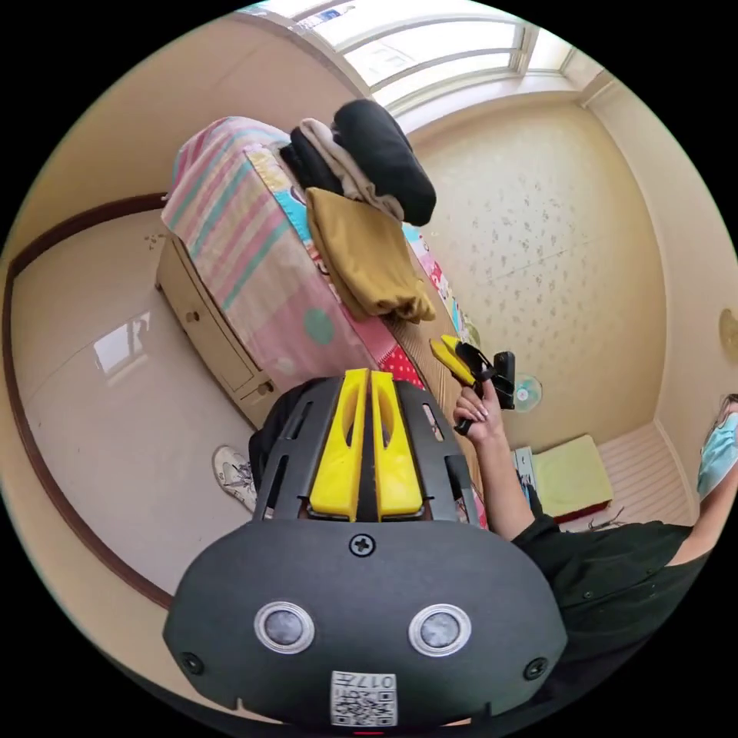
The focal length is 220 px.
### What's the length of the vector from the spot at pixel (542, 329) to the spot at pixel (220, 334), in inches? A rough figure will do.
Roughly 107 inches.

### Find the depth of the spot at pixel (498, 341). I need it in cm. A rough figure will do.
214 centimetres, roughly.

